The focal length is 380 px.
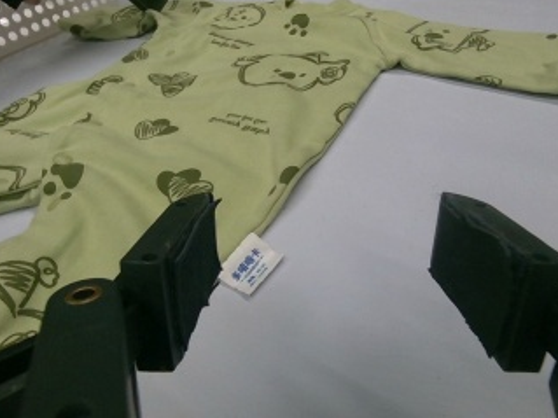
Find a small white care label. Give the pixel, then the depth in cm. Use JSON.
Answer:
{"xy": [249, 263], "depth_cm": 17.0}

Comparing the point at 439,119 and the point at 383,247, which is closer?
the point at 383,247

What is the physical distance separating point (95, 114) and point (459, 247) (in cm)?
27.4

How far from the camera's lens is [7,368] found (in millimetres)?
63

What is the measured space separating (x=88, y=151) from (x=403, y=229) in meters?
0.183

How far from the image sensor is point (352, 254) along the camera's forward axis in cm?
16.9

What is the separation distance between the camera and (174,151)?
0.235 m

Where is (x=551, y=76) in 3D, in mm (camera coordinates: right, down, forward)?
(176, -86, 236)

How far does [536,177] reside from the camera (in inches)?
7.32

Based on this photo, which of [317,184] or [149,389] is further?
[317,184]

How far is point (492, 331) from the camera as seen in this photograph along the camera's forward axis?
0.249 ft

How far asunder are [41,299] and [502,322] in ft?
0.583

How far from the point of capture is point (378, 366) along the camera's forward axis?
0.132m

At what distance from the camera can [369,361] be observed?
134mm

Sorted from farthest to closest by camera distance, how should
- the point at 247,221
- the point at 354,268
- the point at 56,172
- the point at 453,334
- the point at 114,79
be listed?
1. the point at 114,79
2. the point at 56,172
3. the point at 247,221
4. the point at 354,268
5. the point at 453,334

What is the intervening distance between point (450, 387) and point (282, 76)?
24.4 centimetres

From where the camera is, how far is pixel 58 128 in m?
0.284

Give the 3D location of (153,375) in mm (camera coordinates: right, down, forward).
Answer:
(-47, 62, 143)
